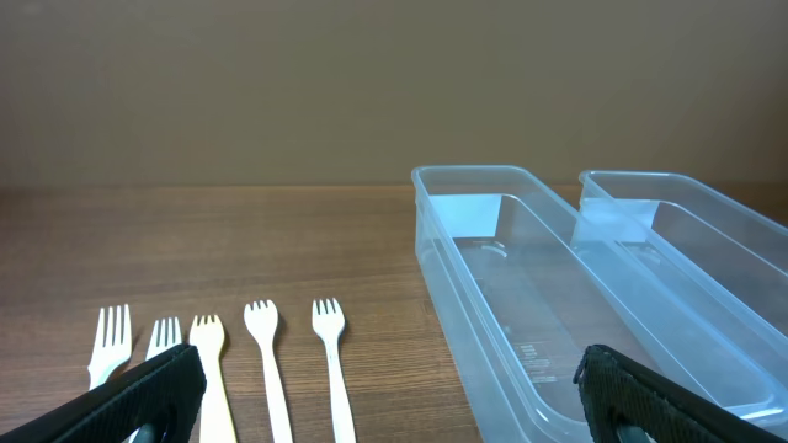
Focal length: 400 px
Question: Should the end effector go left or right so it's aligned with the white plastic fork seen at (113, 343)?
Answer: left

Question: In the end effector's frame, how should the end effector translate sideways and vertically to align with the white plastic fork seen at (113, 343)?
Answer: left: 23.2 centimetres, then down: 16.1 centimetres

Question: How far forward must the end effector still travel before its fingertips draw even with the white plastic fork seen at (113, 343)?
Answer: 17.8 centimetres

